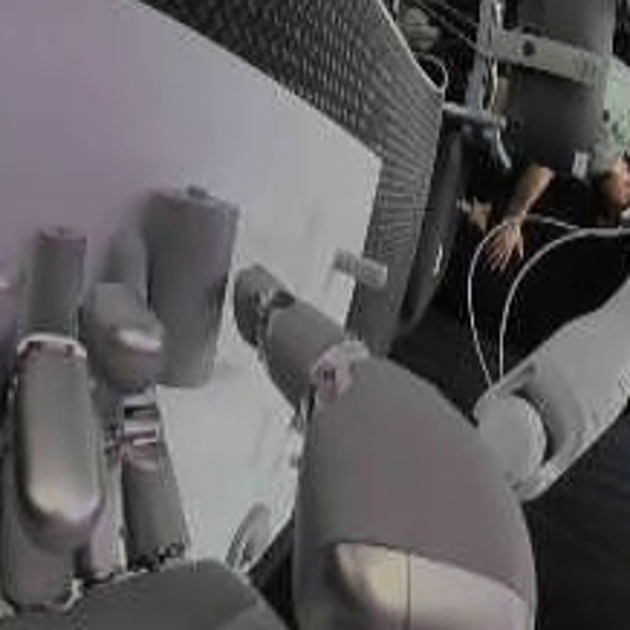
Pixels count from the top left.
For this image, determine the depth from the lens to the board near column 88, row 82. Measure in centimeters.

10

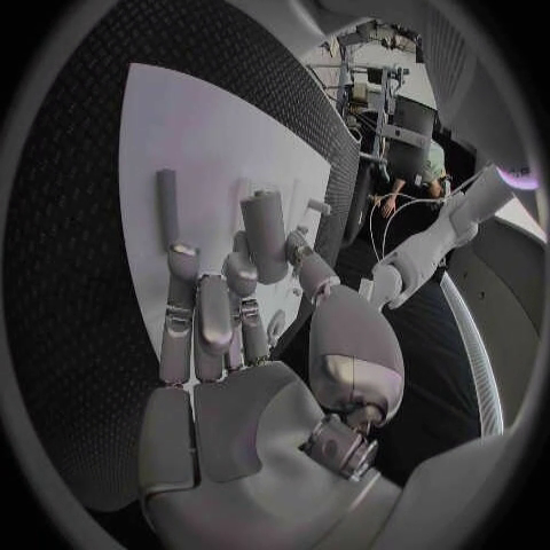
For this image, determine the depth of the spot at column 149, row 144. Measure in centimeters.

7

